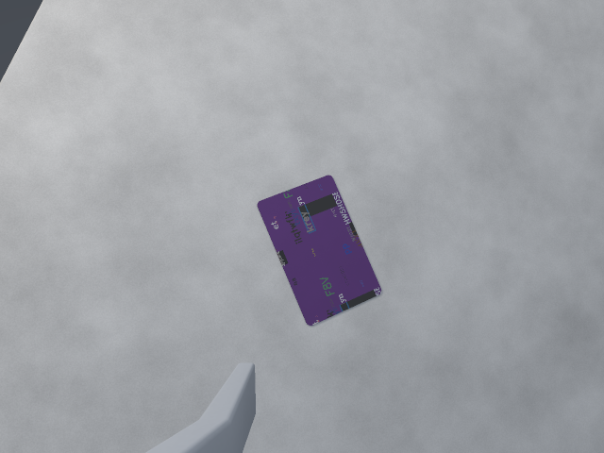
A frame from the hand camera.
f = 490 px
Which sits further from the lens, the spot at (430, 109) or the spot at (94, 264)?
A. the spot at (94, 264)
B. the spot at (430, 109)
B

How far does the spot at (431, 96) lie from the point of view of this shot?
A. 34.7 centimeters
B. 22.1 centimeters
A

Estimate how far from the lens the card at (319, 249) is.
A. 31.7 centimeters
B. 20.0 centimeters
A

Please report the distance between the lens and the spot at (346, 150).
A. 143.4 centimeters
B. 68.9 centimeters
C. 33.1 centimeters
C

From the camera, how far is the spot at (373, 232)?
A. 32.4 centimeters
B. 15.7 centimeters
A

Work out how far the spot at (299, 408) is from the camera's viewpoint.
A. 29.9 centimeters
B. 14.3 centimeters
A

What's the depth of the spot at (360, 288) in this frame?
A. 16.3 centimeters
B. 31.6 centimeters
B

